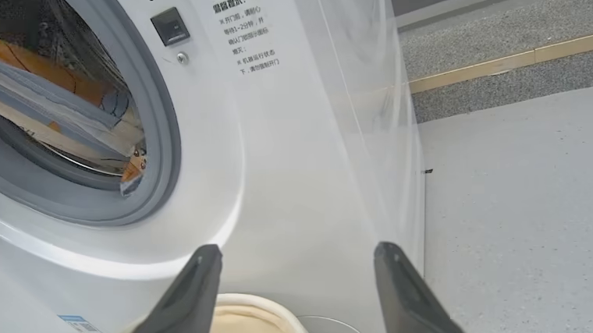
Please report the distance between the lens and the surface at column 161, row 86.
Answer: Approximately 320 mm.
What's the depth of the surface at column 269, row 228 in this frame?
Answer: Looks like 367 mm.
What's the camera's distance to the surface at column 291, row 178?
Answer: Its depth is about 321 mm.
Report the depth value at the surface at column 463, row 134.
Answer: Estimated at 870 mm.
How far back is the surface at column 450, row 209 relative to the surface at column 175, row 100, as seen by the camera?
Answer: The gap is 374 mm.
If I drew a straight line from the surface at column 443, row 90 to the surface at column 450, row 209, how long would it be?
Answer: That's roughly 326 mm.
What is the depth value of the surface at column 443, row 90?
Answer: 898 mm, roughly.
